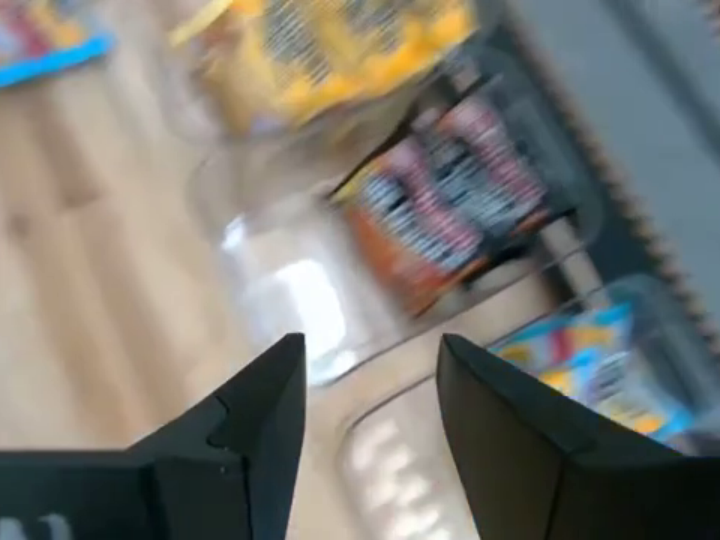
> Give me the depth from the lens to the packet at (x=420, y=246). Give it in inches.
14.1
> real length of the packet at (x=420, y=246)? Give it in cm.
11.9
